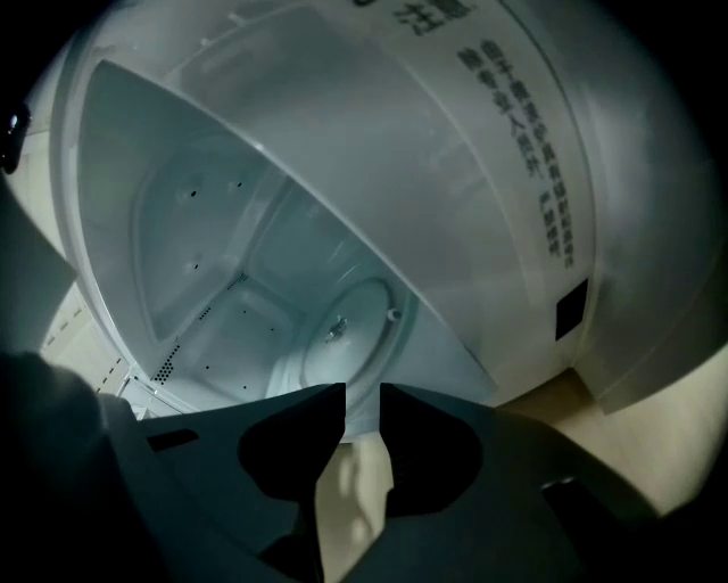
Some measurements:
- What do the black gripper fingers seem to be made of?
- They seem to be made of plastic or rubber.
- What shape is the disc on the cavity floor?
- Round
- What depth would a depth sensor at the camera report for the spot at pixel 308,356? No need to be exact. Don't use digits.
- twenty-five centimetres
- Is the spot at pixel 333,220 less than 60 centimetres out from the lens? Return a boolean.
- true
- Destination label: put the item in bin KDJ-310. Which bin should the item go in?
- The item should go in bin KDJ-310.
- Give an estimate of the distance between the plate at 358,320 and the spot at pixel 307,288. No need to be exact. Don't use digits.
- seventeen centimetres
- Compare the depth of the spot at pixel 342,368 and the plate at 358,320. Which is farther?
- the plate at 358,320
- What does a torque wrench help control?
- It helps control how tightly a bolt or nut is turned.
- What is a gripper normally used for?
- It is used for grasping and holding objects.
